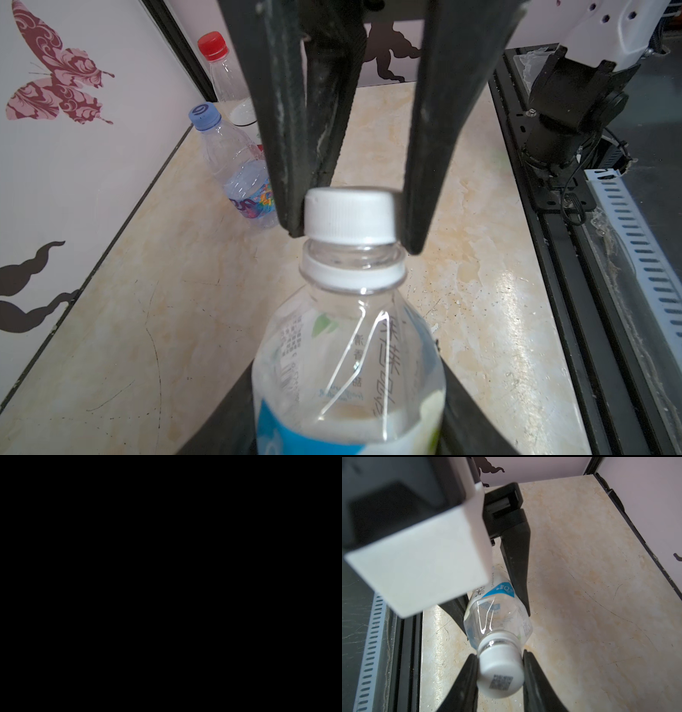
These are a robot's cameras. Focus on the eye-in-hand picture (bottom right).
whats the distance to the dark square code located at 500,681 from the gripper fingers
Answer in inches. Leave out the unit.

0.5

